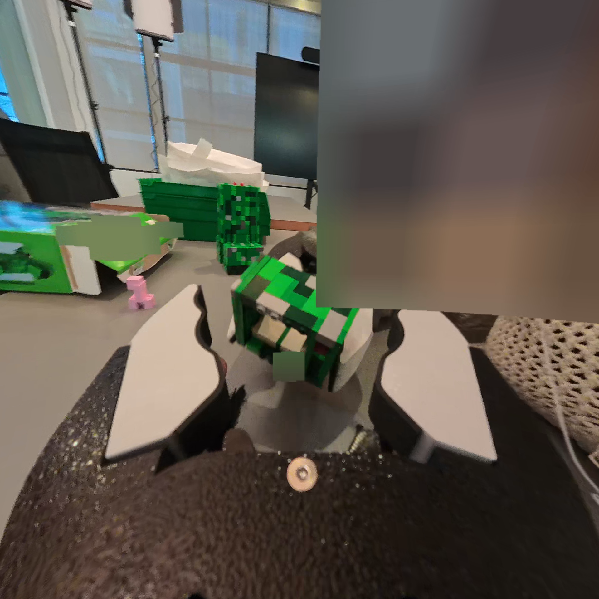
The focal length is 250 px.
What is the distance between the camera and the point at 228,12?
Answer: approx. 306.3cm
How far does the green set box near 32,259 lie from the point of view of this shot?
Answer: approx. 29.8cm
Please report how much more distance separates the camera from the grey table near 65,340 than from the point at 151,320.
Answer: approx. 14.8cm
Looking at this photo, is the cube near 291,311 farther from the camera than the point at 408,580?
Answer: yep
How far away does the point at 306,40 sit from the point where this was shot?
Answer: approx. 326.8cm
